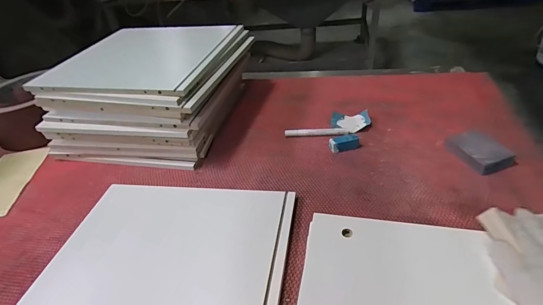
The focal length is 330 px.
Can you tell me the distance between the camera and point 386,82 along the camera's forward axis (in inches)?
36.36

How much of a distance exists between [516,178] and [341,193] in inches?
12.08

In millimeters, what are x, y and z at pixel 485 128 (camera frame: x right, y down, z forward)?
(442, -50, 676)

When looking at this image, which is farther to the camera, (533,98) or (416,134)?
(533,98)

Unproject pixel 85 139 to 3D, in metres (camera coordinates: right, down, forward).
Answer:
(-0.440, -0.030, 0.776)

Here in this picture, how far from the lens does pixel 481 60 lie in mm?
2296

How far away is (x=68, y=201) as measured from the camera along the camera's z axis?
2.374ft

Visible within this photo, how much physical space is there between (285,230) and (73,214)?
19.45 inches

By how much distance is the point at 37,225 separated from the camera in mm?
666

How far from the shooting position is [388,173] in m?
0.64

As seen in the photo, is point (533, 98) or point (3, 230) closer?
point (3, 230)

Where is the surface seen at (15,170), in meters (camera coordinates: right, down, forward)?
(-0.621, 0.043, 0.796)

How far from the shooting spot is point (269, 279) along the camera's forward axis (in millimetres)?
472

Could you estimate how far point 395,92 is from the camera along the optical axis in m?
0.88

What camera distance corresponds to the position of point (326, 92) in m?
0.92

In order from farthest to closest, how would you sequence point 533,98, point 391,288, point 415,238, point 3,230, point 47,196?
point 533,98
point 47,196
point 3,230
point 415,238
point 391,288

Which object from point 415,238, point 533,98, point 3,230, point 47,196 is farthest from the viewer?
point 533,98

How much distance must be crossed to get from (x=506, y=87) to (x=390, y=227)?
2.10 m

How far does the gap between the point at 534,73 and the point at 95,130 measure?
2.45m

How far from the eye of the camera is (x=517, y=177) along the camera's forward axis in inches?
22.91

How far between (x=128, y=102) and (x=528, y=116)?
2.08 metres

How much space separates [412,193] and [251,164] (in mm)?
321

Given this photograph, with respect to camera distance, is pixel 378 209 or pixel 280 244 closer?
pixel 280 244
